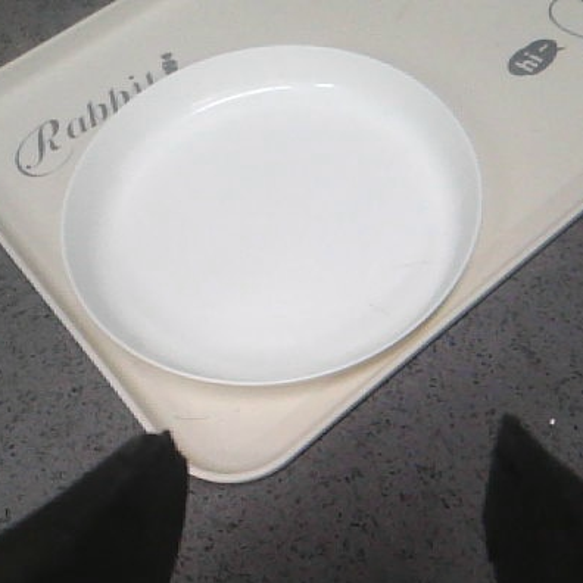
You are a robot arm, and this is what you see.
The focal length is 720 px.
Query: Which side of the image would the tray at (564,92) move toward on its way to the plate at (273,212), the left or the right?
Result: left
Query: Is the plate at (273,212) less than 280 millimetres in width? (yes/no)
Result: Yes
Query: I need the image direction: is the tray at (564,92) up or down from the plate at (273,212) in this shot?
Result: up
